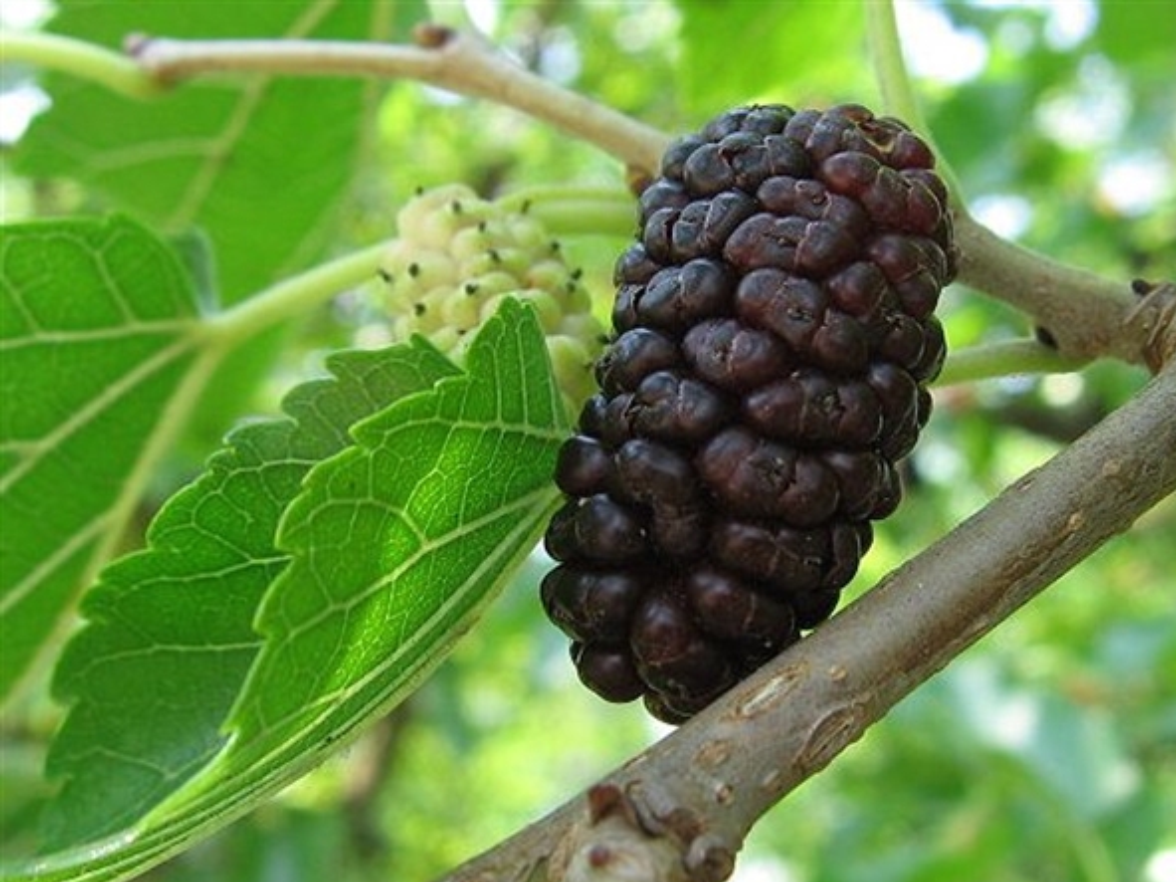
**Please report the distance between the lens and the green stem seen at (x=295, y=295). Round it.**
13 centimetres

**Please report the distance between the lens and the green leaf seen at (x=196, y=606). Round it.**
11 centimetres

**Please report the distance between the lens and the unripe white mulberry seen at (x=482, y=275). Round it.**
12 centimetres

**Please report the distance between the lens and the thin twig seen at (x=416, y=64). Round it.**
13 centimetres

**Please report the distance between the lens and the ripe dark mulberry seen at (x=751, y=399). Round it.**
10 centimetres

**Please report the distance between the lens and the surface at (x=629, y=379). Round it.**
11 centimetres

